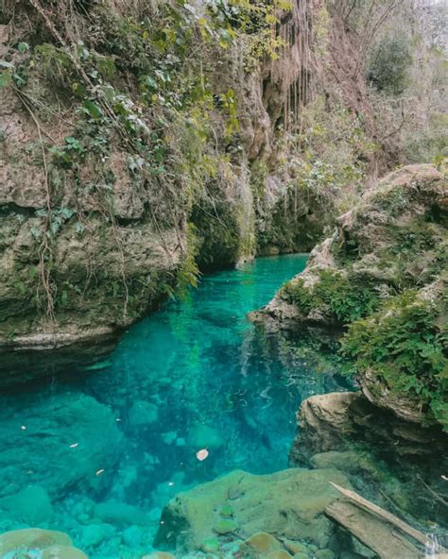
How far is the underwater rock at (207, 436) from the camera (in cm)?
361.1
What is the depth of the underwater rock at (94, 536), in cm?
253.5
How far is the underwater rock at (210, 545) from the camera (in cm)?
226.8
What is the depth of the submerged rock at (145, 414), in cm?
399.8
